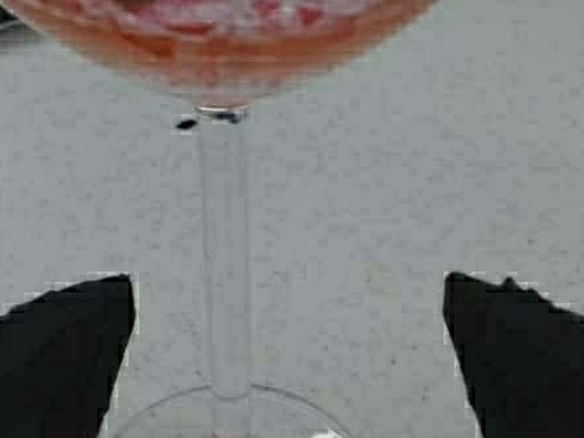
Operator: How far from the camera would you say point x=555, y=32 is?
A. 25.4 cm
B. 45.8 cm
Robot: B
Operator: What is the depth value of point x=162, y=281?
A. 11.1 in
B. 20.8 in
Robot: A
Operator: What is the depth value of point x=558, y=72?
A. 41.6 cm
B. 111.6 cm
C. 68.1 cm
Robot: A
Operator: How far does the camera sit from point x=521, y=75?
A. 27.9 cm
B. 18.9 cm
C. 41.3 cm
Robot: C
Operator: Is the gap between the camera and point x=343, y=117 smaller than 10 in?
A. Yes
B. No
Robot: B
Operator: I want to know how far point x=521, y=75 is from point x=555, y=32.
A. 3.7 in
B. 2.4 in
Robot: B
